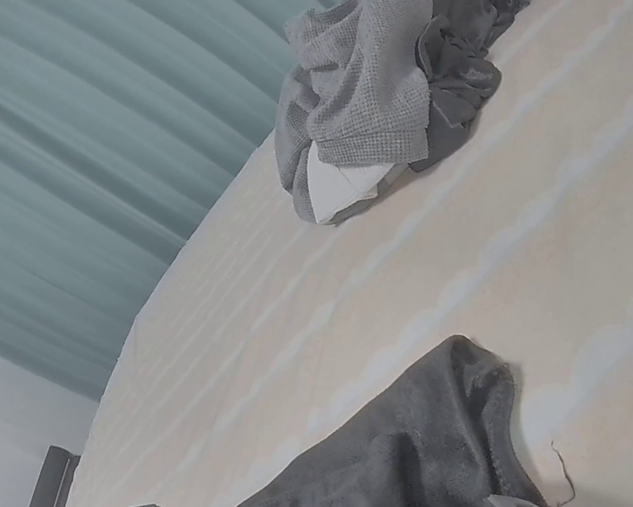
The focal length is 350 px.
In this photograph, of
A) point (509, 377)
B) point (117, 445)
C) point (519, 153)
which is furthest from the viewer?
point (117, 445)

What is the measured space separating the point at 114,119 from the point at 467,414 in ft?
5.526

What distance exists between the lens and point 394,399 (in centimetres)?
13.5

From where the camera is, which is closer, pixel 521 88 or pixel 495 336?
pixel 495 336

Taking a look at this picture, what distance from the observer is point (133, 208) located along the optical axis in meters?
1.569

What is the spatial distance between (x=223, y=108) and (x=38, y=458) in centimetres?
247.4

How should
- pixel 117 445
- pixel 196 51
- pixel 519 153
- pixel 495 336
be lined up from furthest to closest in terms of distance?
pixel 196 51 → pixel 117 445 → pixel 519 153 → pixel 495 336

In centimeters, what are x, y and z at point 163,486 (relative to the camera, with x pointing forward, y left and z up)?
(29.5, 16.4, -23.7)

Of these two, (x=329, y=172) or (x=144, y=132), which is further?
(x=144, y=132)

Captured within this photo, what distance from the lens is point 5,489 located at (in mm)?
1453

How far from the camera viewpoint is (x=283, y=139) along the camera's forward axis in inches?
15.01

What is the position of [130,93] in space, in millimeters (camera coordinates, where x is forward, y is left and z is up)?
(1333, 757, 692)

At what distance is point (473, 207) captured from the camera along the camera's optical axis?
0.633ft

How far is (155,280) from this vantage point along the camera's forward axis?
176.3 cm

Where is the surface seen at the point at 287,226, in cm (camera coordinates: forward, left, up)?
(43.0, 3.5, 3.3)

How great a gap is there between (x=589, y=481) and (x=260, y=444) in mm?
195

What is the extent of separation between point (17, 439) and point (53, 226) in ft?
5.009

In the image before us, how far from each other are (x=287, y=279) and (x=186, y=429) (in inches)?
7.69

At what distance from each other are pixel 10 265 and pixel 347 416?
2249 mm

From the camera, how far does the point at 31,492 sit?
1555 mm

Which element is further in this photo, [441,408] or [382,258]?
[382,258]

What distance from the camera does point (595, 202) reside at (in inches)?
5.19

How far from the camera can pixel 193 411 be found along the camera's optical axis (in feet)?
1.113
